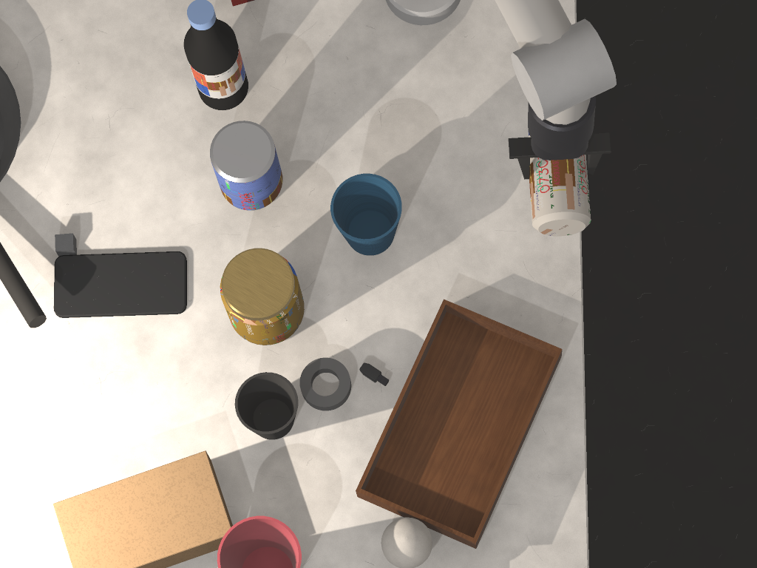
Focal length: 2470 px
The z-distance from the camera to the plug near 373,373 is 281 centimetres.
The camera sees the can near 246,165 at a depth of 278 centimetres.
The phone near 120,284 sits 285 centimetres from the camera.
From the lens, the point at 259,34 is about 294 centimetres away.
